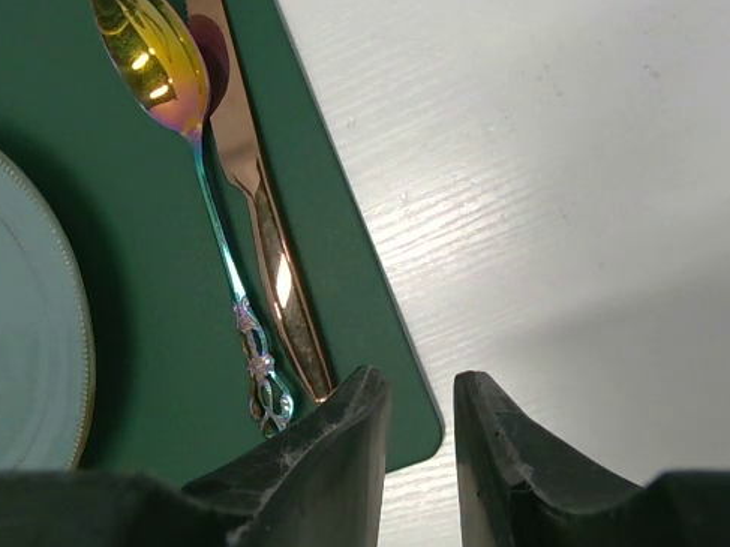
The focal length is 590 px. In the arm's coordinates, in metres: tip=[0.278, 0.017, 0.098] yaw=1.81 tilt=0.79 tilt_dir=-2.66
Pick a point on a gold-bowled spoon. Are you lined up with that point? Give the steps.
Gold-bowled spoon: at (152, 48)
Spot straight below the gripper: (475, 328)
Gap right in the image ≈ -0.123 m
Gap up in the image ≈ 0.107 m
Image right, in the arm's axes = (cos(yaw), sin(yaw)) = (cos(1.81), sin(1.81)) = (-0.237, 0.972)
Image up, in the arm's axes = (-sin(yaw), cos(yaw)) = (-0.972, -0.237)
Move = gap right × image right + gap up × image up = -0.123 × (-0.237, 0.972) + 0.107 × (-0.972, -0.237) = (-0.075, -0.145) m
Target = tip + move = (0.278, 0.017) + (-0.075, -0.145) = (0.203, -0.128) m
Distance to move = √((-0.075)² + (-0.145)²) = 0.163 m
Lined up (within 0.02 m)? 0.163 ≥ 0.02, so no
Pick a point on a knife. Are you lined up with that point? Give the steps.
Knife: at (231, 119)
Spot straight below the gripper: (475, 328)
Gap right in the image ≈ -0.104 m
Gap up in the image ≈ 0.085 m
Image right, in the arm's axes = (cos(yaw), sin(yaw)) = (cos(1.81), sin(1.81)) = (-0.237, 0.972)
Image up, in the arm's axes = (-sin(yaw), cos(yaw)) = (-0.972, -0.237)
Move = gap right × image right + gap up × image up = -0.104 × (-0.237, 0.972) + 0.085 × (-0.972, -0.237) = (-0.058, -0.121) m
Target = tip + move = (0.278, 0.017) + (-0.058, -0.121) = (0.220, -0.104) m
Distance to move = √((-0.058)² + (-0.121)²) = 0.134 m
Lined up (within 0.02 m)? 0.134 ≥ 0.02, so no
